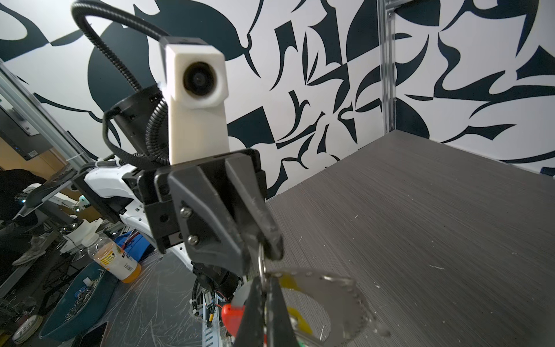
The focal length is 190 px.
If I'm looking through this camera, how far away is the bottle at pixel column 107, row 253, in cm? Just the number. 60.8
